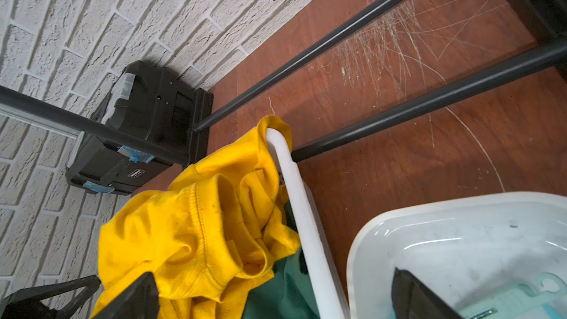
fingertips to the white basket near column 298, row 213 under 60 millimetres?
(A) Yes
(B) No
B
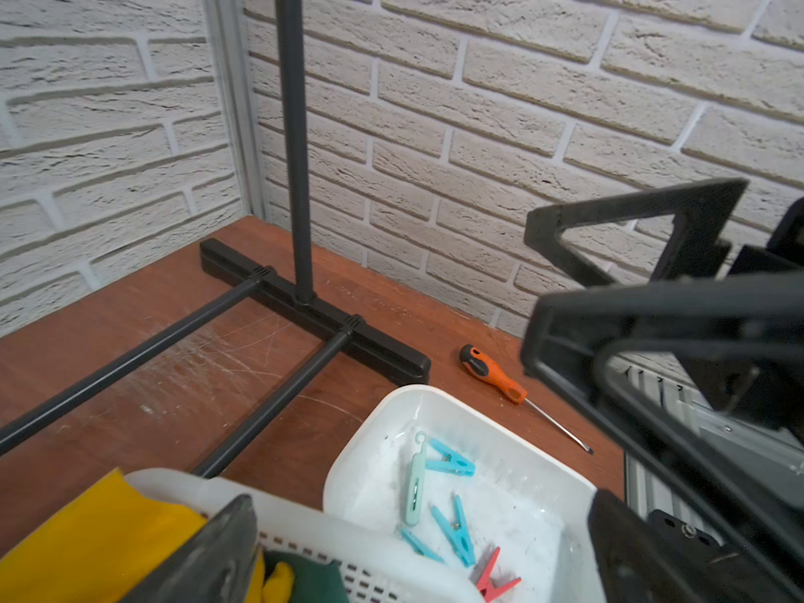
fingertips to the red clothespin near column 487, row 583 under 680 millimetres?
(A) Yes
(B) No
A
